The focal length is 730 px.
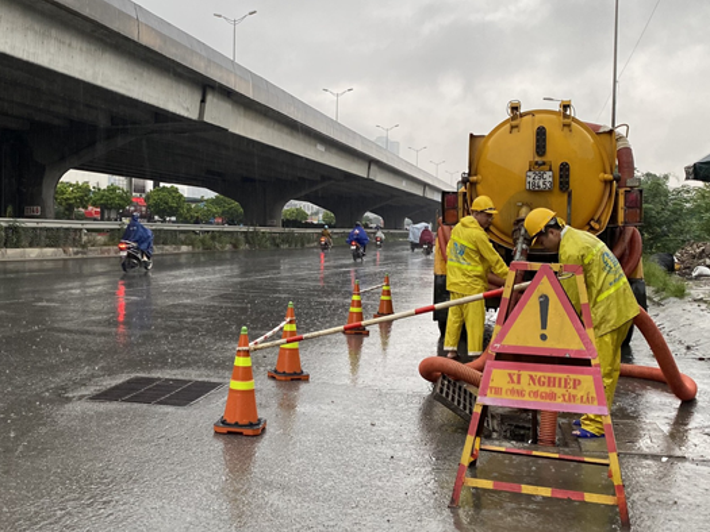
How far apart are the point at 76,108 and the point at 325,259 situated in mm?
12091

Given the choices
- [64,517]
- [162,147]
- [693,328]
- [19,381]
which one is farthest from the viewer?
[162,147]

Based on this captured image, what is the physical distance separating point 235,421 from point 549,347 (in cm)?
230

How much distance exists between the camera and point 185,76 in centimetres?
2867

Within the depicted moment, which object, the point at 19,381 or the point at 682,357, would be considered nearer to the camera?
the point at 19,381

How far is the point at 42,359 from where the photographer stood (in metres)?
7.59

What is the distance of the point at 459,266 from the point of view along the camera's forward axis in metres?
7.40

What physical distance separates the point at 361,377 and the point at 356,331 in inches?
110

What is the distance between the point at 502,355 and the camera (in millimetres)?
4554

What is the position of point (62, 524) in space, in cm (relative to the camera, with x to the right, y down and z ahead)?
(-144, 128, 357)

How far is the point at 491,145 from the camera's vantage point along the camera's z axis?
8615mm

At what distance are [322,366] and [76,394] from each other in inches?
103

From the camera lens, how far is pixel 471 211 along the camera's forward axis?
8.00 m

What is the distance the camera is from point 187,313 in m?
11.7

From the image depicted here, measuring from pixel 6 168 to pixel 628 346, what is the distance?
3494 cm

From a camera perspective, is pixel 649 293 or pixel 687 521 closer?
pixel 687 521

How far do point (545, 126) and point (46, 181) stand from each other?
3304 centimetres

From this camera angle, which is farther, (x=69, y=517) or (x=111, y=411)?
(x=111, y=411)

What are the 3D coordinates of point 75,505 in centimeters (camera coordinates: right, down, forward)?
(-147, 126, 381)

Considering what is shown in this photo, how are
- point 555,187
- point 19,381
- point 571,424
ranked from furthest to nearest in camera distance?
1. point 555,187
2. point 19,381
3. point 571,424

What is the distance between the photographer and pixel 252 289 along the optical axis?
16.2 metres

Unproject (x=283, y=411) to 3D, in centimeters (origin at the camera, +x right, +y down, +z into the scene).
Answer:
(-58, 118, 589)

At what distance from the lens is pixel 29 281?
1664 cm
